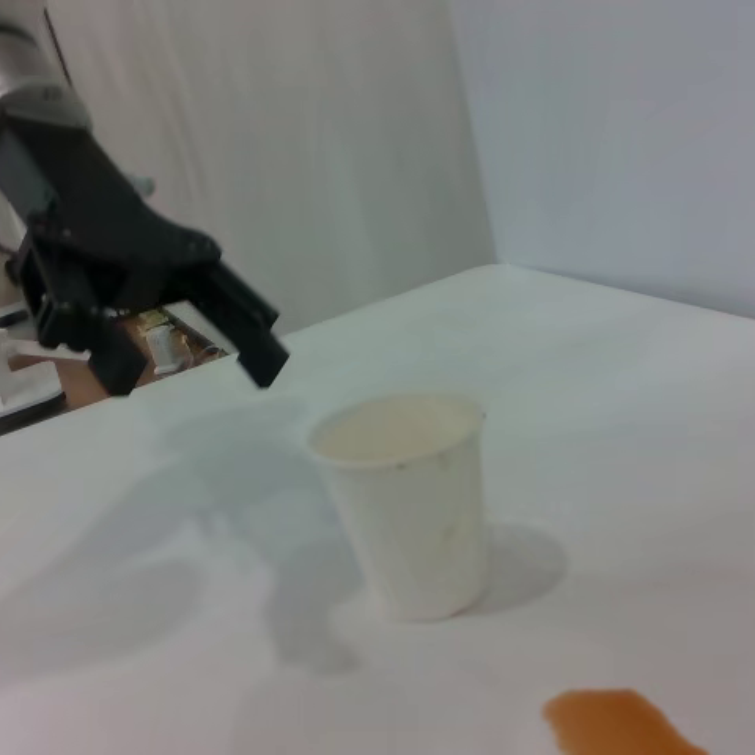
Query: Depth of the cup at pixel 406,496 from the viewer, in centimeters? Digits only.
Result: 37.4
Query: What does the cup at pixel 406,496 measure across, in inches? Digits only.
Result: 2.4
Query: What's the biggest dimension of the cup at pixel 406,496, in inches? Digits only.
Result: 3.9
